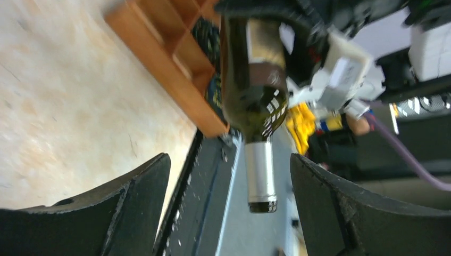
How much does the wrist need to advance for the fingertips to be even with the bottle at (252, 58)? 0.120 m
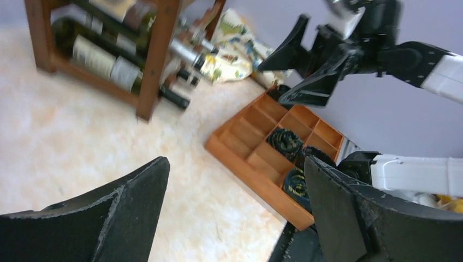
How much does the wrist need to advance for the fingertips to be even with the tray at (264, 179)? 0.140 m
